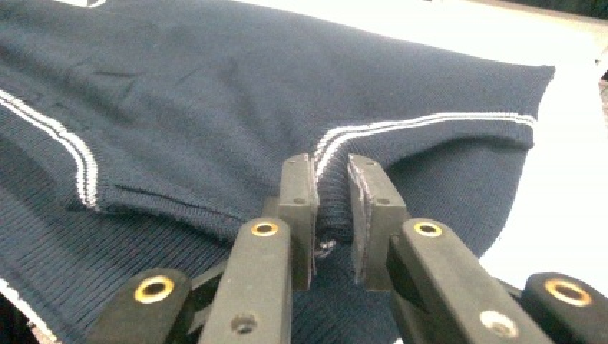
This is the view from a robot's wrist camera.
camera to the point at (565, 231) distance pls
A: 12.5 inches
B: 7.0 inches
B
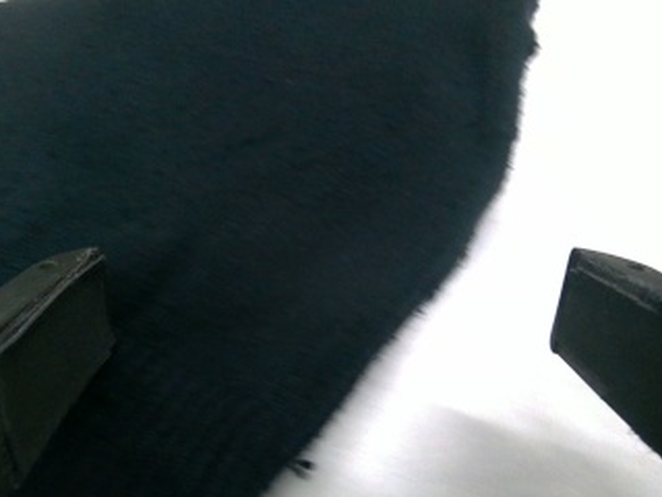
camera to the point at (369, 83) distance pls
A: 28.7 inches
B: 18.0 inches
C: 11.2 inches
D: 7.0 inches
D
